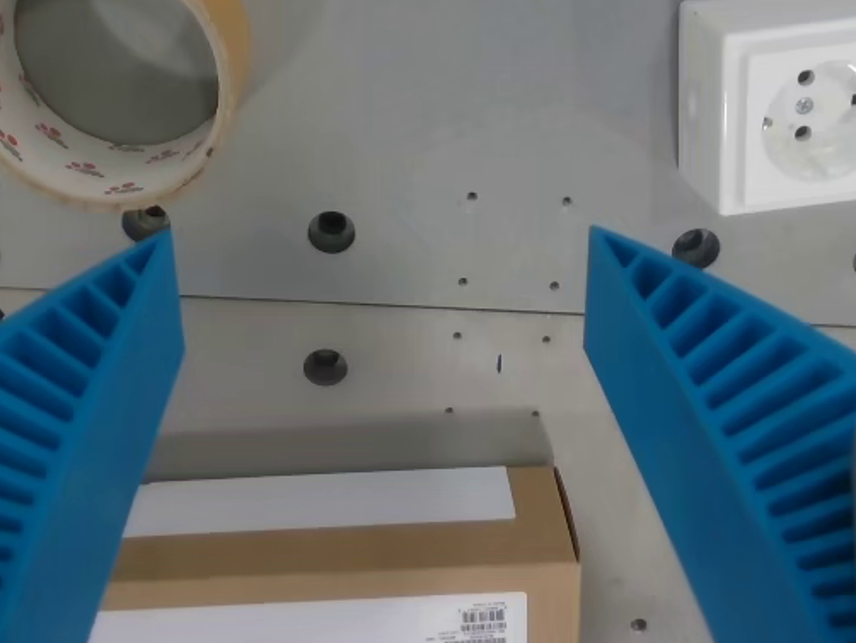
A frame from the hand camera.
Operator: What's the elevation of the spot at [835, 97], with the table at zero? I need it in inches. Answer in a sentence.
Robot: The spot at [835, 97] is 1.3in above the table.
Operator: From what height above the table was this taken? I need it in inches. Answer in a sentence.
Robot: The lens's height over the table is 14.1in.
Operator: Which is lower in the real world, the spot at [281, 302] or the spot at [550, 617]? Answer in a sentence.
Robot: Of the spot at [281, 302] and the spot at [550, 617], the spot at [281, 302] is lower.
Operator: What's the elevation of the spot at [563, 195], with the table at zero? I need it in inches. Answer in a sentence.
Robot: The spot at [563, 195] is 0.0in above the table.
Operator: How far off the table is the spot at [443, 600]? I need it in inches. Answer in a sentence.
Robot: Measured up from the table, the spot at [443, 600] is at 2.5in.
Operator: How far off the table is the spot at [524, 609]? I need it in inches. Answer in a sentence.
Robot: Relative to the table, the height of the spot at [524, 609] is 2.5in.
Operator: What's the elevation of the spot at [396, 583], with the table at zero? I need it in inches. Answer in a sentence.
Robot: Measured up from the table, the spot at [396, 583] is at 2.4in.
